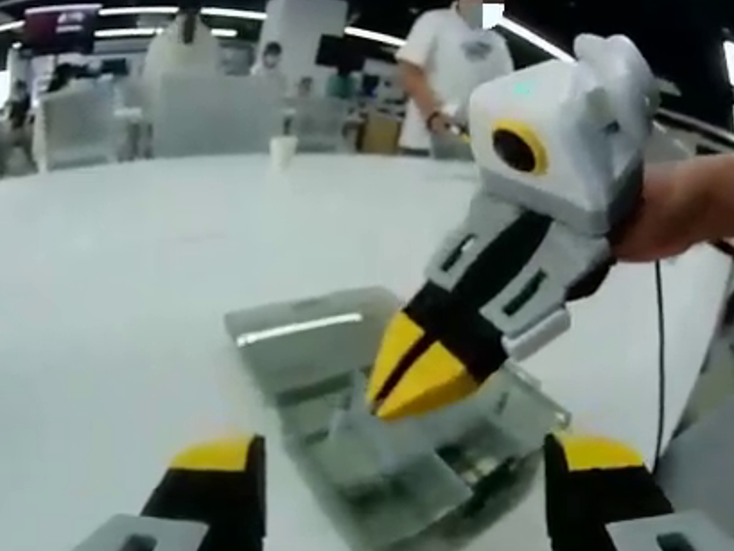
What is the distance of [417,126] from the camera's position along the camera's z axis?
5.213 feet

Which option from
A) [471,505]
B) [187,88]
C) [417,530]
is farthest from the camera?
[187,88]

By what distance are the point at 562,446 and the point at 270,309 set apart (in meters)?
0.283

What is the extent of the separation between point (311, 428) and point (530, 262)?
0.579 ft

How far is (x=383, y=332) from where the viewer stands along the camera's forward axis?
350 mm

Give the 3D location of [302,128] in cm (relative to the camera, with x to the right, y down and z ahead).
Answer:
(-52.7, -116.1, 284.9)

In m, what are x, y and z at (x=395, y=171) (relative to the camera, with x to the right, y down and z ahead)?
(0.085, -0.317, 1.134)

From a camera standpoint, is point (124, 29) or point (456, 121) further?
point (124, 29)

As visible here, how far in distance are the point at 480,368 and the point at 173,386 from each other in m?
0.236

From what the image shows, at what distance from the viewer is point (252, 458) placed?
9.1 centimetres

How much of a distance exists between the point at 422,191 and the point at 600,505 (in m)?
0.921

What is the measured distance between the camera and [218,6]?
417.3cm

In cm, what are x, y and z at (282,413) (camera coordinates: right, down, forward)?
(-5.2, 8.3, 21.6)

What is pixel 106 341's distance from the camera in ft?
0.953

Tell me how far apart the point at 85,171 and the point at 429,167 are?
1.097m

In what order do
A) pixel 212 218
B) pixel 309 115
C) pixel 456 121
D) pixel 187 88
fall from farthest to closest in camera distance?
1. pixel 309 115
2. pixel 456 121
3. pixel 187 88
4. pixel 212 218

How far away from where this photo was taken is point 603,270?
0.495 feet

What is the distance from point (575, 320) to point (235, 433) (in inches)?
16.44

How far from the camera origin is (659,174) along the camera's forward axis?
0.160 m

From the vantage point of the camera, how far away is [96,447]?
0.195 meters

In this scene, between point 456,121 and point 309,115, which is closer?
point 456,121

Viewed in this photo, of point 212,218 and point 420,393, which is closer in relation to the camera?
point 420,393

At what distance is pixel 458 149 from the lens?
5.130 feet
